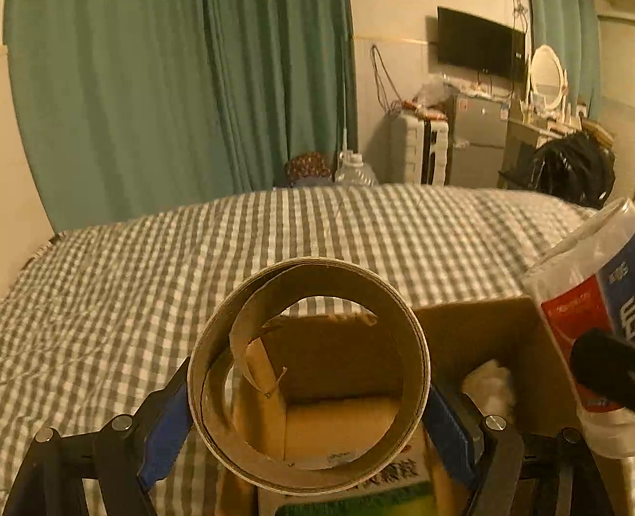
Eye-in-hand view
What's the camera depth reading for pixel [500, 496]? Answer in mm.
Approx. 41 mm
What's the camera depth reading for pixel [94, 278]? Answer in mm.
Approx. 368 mm
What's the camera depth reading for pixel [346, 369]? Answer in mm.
Approx. 203 mm
